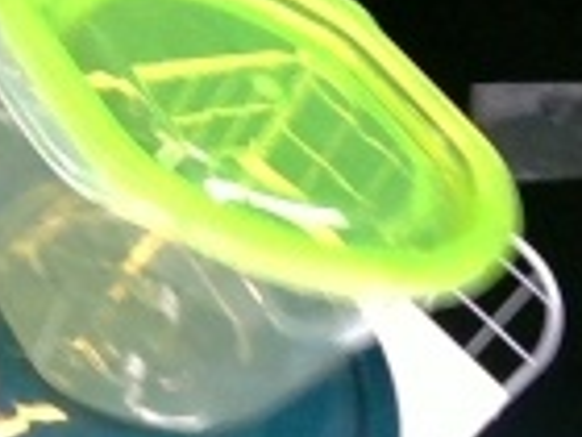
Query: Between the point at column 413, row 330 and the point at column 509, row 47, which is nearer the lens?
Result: the point at column 413, row 330
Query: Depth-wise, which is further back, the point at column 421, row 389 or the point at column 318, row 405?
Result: the point at column 421, row 389
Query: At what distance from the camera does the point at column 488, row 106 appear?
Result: around 8.9 in
